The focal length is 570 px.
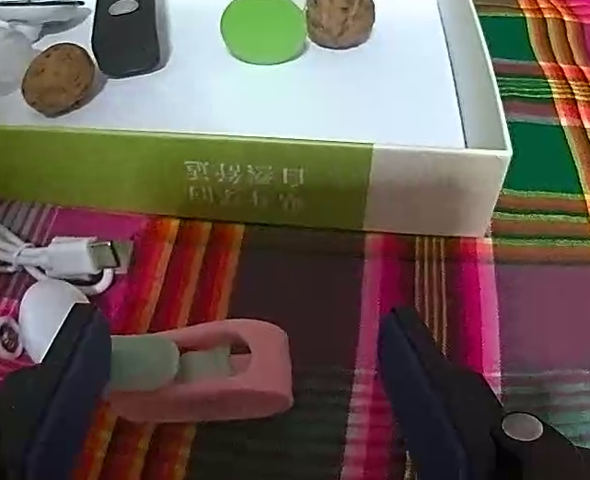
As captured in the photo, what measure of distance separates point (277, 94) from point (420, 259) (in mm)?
86

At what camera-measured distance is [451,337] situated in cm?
14.8

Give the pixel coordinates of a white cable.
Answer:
(51, 255)

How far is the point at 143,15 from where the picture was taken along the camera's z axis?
0.683 ft

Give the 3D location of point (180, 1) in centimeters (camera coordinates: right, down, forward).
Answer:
(-5.4, -11.4, 25.1)

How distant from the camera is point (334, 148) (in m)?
0.140

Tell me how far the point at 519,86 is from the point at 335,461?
0.528ft

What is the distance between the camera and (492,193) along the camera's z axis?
0.148 meters

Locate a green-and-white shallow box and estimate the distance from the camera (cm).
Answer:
[337,182], 15.1 cm

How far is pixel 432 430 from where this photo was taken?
0.297 ft

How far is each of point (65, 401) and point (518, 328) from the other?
0.117 metres

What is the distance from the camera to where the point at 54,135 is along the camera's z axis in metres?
0.148

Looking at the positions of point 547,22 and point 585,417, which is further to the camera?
point 547,22

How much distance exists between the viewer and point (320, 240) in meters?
0.168

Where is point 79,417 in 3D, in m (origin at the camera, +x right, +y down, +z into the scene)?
(-0.037, 0.032, 0.092)

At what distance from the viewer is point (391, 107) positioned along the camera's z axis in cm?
20.0

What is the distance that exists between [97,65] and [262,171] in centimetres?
11.8

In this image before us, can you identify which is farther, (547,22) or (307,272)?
(547,22)

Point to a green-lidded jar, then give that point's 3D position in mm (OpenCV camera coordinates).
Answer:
(263, 25), at (-11, -81, 204)

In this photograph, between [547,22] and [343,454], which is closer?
[343,454]

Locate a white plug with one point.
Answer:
(51, 314)
